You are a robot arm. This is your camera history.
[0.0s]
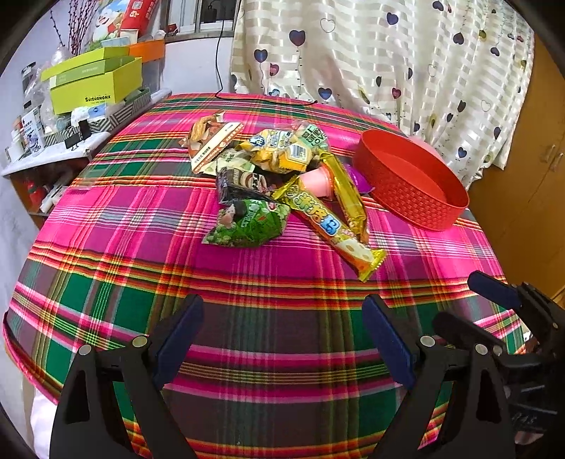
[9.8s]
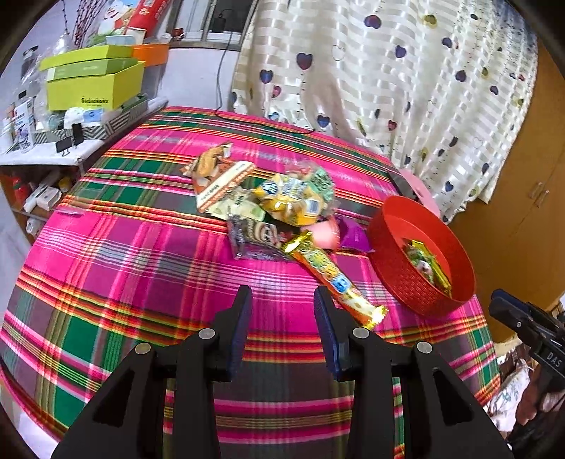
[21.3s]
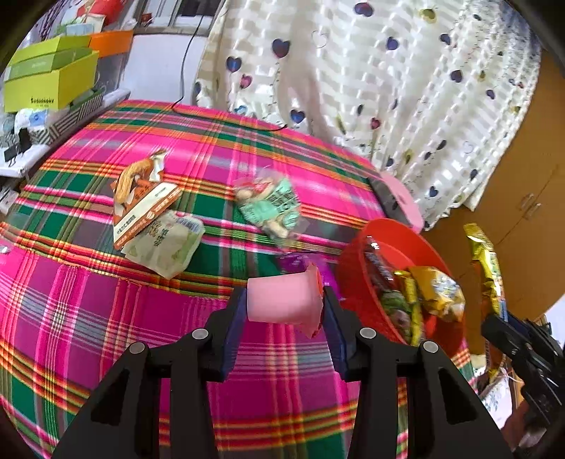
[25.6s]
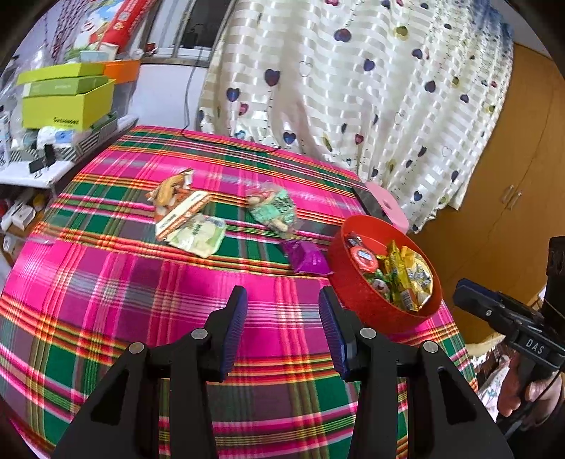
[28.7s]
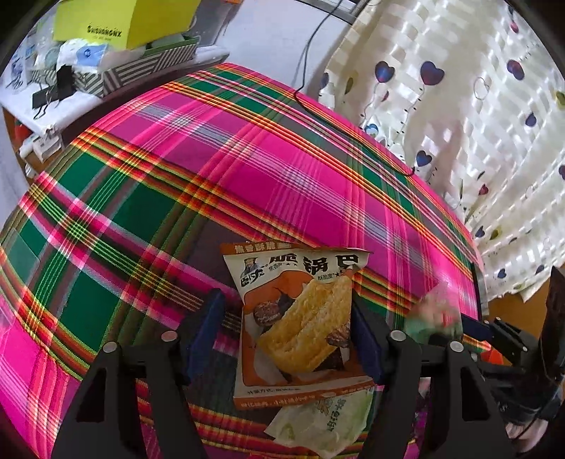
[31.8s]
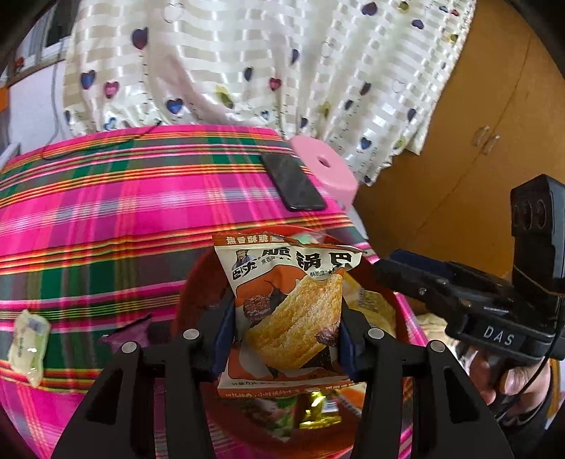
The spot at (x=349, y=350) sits 0.07m from the camera.
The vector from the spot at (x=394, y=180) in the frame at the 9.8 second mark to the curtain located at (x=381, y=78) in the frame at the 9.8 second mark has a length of 0.39m.
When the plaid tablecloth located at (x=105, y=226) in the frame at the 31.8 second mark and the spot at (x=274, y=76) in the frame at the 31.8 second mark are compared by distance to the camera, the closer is the plaid tablecloth located at (x=105, y=226) in the frame at the 31.8 second mark.
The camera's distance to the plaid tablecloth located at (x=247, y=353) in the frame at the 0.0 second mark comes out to 0.14m.
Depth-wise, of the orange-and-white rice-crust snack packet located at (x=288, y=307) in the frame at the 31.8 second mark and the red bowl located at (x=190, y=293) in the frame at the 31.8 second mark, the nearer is the orange-and-white rice-crust snack packet.
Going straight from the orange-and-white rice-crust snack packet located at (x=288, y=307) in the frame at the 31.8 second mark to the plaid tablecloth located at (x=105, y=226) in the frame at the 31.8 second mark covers 0.25m.
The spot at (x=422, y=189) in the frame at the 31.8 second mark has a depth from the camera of 0.76m.
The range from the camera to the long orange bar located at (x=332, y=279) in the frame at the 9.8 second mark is 0.22m.
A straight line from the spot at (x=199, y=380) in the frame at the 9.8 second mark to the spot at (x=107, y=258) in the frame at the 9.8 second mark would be 0.20m long.
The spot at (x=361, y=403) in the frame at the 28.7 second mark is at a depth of 0.10m.
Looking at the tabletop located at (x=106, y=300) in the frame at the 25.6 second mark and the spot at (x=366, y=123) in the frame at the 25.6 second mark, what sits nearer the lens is the tabletop located at (x=106, y=300) in the frame at the 25.6 second mark.
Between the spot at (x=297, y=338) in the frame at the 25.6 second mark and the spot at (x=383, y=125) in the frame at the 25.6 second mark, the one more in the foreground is the spot at (x=297, y=338) in the frame at the 25.6 second mark.
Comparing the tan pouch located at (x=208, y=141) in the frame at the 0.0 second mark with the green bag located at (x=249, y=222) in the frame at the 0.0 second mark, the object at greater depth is the tan pouch.
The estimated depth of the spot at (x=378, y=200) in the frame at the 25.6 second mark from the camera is 0.77m.
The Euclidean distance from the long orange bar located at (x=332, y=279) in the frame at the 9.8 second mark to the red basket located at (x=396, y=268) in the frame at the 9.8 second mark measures 0.09m.
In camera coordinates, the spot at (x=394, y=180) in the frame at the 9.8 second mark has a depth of 0.52m.
